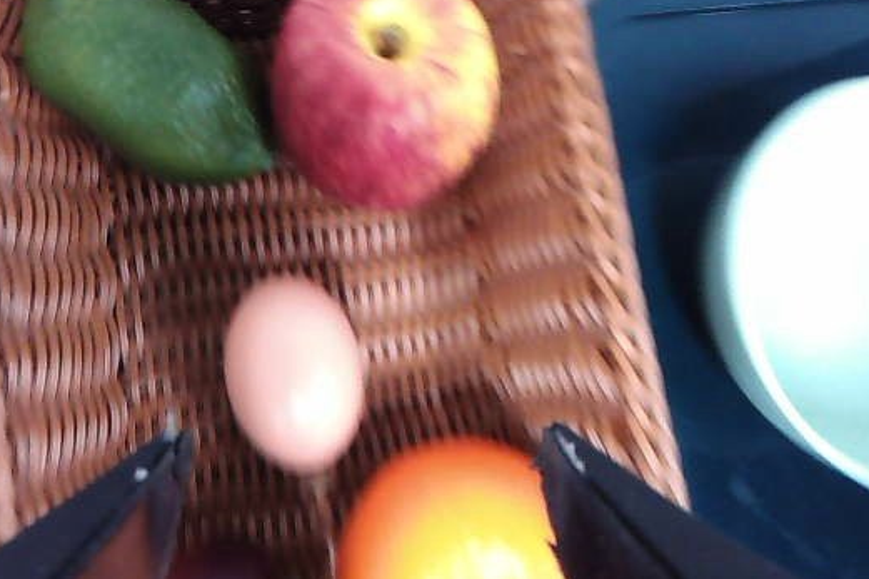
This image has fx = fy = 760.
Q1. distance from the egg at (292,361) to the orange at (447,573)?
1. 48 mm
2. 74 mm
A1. 2

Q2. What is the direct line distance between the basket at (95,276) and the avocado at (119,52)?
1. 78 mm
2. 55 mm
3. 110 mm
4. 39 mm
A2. 1

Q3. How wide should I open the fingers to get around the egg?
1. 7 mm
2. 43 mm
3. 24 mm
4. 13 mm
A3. 2

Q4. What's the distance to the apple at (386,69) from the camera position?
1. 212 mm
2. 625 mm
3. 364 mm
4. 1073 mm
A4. 1

